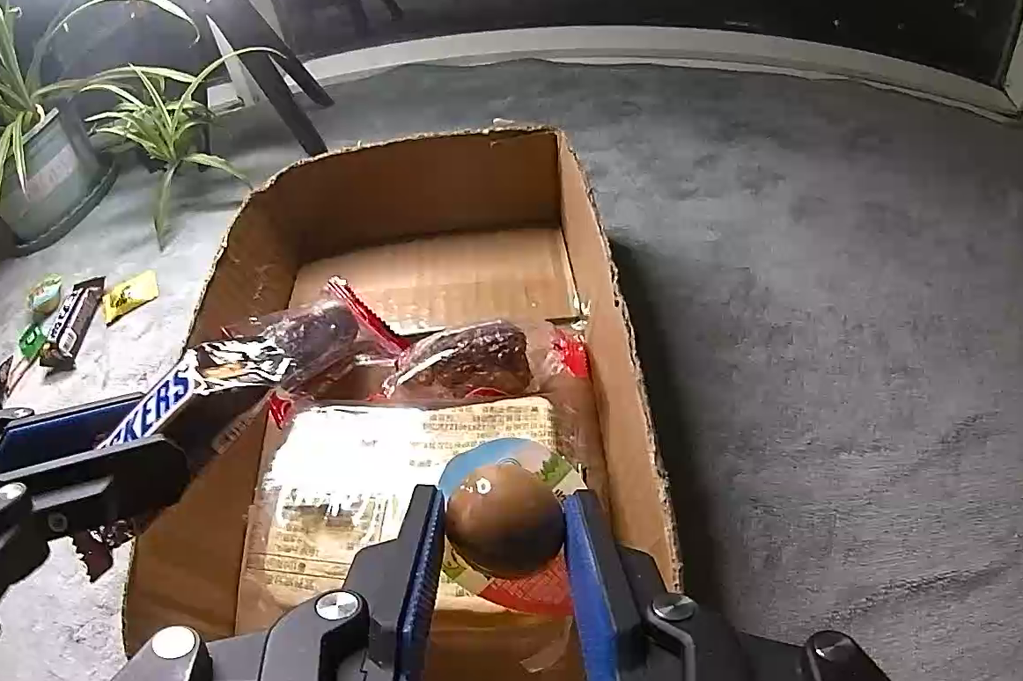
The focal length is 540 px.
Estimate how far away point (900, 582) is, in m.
0.166
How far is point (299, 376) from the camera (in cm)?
21.5
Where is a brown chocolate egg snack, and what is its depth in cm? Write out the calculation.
Pixel: (503, 515)
Opposite edges: (463, 480), (546, 563)
Size in the image = √((546 − 463)² + (563 − 480)²) = 117 px
True size ≈ 2.6 cm
Depth = focal length × true size / size in the image = 540 × 2.6 / 117 = 12.0 cm
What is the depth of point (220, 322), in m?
0.224
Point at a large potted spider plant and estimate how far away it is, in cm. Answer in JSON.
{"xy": [43, 205], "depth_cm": 37.8}
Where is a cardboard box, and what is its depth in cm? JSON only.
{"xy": [453, 229], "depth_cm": 30.3}
